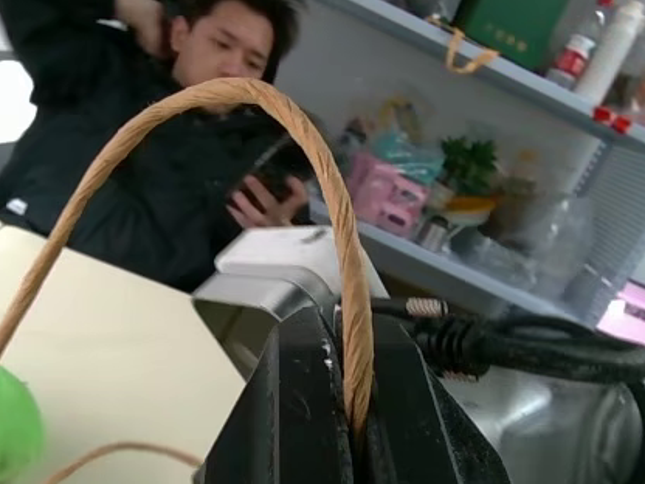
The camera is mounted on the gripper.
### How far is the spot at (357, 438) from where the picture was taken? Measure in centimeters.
6.7 centimeters.

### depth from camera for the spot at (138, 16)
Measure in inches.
38.1 inches.

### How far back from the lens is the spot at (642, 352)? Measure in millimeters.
216 millimeters.

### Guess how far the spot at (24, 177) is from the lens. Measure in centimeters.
89.2 centimeters.

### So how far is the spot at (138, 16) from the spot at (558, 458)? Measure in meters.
0.945 meters.

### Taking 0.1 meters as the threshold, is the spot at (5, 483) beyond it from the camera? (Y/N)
Y.

